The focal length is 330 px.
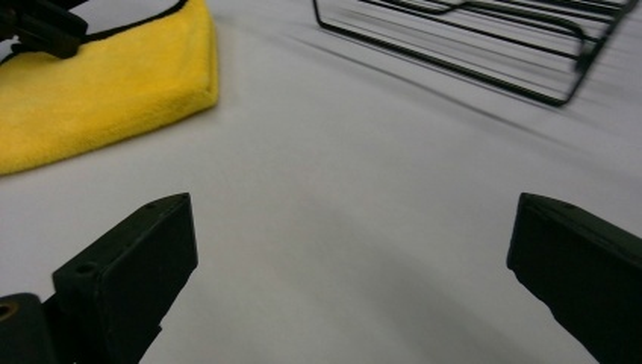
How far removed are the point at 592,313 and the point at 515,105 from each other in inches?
6.34

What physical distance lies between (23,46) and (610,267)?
18.15 inches

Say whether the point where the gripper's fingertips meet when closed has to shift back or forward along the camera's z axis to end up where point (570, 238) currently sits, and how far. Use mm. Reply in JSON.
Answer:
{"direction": "back", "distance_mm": 41}

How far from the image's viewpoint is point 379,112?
0.212 m

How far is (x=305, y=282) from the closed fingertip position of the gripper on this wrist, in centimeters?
6.0

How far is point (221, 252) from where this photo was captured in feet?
0.561

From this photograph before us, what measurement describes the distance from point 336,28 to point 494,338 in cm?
24.6

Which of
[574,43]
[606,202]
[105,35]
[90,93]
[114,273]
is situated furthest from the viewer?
[105,35]

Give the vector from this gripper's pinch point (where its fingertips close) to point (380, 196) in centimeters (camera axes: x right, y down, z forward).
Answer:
(2.4, -0.1, 6.3)

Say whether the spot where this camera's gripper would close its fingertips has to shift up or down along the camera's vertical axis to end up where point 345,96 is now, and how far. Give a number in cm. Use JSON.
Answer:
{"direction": "up", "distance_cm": 6.8}

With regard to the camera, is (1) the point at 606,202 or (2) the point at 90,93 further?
(2) the point at 90,93

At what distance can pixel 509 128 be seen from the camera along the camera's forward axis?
0.188 m

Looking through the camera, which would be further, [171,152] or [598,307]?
[171,152]

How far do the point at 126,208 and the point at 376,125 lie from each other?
0.162 m

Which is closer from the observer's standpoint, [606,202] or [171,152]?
[606,202]

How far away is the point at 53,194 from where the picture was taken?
0.217m

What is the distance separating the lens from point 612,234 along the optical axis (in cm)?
6.8

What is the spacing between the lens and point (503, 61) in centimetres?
22.1

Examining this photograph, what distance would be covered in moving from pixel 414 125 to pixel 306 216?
8.8 centimetres

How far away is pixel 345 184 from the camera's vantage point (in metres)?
0.184

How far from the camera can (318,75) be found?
24.6cm

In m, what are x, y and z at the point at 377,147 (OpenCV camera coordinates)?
(0.035, -0.021, 0.196)

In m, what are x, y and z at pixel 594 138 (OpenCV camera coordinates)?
(0.148, -0.024, 0.175)

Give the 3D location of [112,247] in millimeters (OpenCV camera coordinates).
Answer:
(-41, 13, 65)

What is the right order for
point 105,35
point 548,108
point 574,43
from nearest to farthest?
point 548,108 < point 574,43 < point 105,35

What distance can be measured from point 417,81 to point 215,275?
177 millimetres

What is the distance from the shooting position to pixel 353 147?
0.199 m
